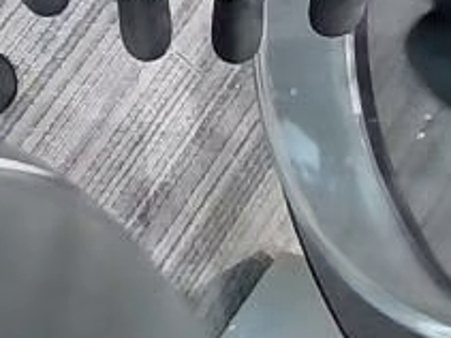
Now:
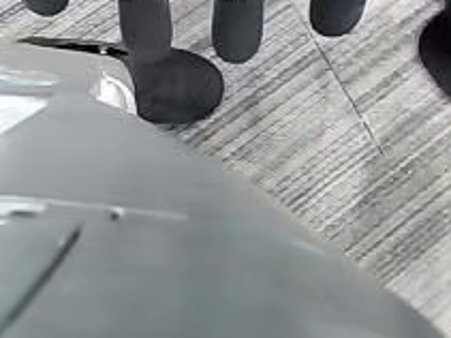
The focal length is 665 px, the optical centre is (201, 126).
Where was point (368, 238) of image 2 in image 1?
[215, 160]
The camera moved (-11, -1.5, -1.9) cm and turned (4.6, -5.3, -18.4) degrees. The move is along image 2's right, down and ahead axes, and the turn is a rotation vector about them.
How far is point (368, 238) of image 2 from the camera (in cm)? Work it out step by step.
Match in image 1: (215, 160)
Lens distortion: small
With the camera's turn undone = (215, 160) rotated by (-4.6, 5.3, 18.4) degrees = (256, 226)
Shift in x = 256 - 368 = -112 px
Pixels from centre = 256 - 201 = 55 px
Depth = (focal length * move right - pixels from centre * move ahead) / shift = (665 * (-11) - 55 * (-1.9)) / (-112) = (-7315 - (-104.5)) / (-112) = -7210.5 / (-112) = 64.4 cm
